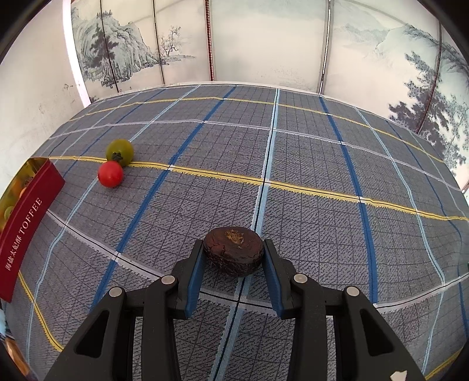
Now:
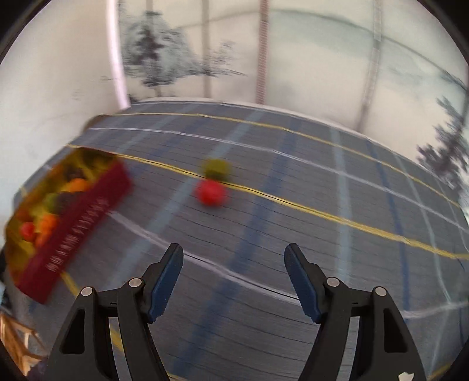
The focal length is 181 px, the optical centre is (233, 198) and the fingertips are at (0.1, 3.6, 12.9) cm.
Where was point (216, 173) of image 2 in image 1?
[115, 154]
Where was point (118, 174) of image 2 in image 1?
[49, 175]
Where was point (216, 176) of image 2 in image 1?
[115, 157]
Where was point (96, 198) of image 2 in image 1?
[35, 200]
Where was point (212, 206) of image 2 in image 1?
[110, 187]
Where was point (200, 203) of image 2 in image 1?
[103, 186]
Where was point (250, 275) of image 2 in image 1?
[126, 252]
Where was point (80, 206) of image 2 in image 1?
[21, 209]
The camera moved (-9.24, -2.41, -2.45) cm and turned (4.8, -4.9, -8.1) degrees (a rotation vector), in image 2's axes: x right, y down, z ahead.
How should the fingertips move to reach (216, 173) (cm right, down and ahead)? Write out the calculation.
Match in image 1: (115, 154)
Lens distortion: too large to triangulate
Depth by eye ≈ 20.7 cm
Right of the camera = (x − centre x) × depth ÷ focal length = (216 − 233) × 20.7 ÷ 181 = -1.9 cm
Down from the camera = (y − centre y) × depth ÷ focal length = (173 − 198) × 20.7 ÷ 181 = -2.9 cm
Offset = (right, down, depth) − fingertips = (-1.9, -2.9, 20.7) − (0.1, 3.6, 12.9) = (-2.0, -6.5, 7.8) cm
Would the fingertips close on that exact spot? no
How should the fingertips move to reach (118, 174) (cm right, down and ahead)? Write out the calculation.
Match in image 1: (49, 175)
Lens distortion: too large to triangulate
Depth by eye ≈ 19.6 cm
Right of the camera ≈ -14.7 cm
Down from the camera ≈ -3.1 cm
Offset = (right, down, depth) − fingertips = (-14.7, -3.1, 19.6) − (0.1, 3.6, 12.9) = (-14.8, -6.7, 6.7) cm
Would the fingertips close on that exact spot? no
